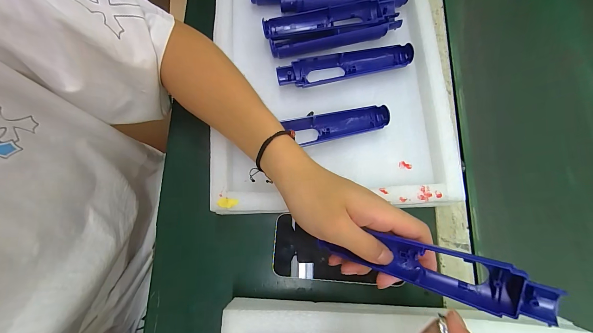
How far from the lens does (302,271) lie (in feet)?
1.06

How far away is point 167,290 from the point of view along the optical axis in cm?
32.6

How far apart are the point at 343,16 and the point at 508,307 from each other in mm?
358

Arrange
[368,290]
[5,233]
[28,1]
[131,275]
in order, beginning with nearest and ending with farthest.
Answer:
[28,1]
[5,233]
[368,290]
[131,275]

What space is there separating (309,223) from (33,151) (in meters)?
0.27

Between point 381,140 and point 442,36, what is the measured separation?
0.676 feet

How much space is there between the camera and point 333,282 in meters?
0.32

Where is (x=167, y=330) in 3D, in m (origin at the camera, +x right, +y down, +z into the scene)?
(-0.151, 0.193, 0.317)

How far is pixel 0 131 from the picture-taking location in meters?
0.22

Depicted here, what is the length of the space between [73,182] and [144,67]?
0.16 m

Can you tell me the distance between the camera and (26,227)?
251 millimetres

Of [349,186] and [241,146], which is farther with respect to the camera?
[241,146]

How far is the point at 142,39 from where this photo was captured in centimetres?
28.1

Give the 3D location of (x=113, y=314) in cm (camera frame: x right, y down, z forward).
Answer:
(-28.5, 23.1, 42.3)

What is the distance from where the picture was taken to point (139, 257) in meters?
0.46

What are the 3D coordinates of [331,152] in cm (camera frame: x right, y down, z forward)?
(4.4, -1.7, 33.7)

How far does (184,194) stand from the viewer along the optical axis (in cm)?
35.5

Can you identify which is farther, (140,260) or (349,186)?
(140,260)

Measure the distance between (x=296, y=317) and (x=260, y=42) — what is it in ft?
1.23

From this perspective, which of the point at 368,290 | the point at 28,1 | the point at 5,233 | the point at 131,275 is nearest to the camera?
the point at 28,1

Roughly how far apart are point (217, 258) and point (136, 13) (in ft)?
0.92

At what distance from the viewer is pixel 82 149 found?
1.060 ft

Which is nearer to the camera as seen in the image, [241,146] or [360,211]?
[360,211]
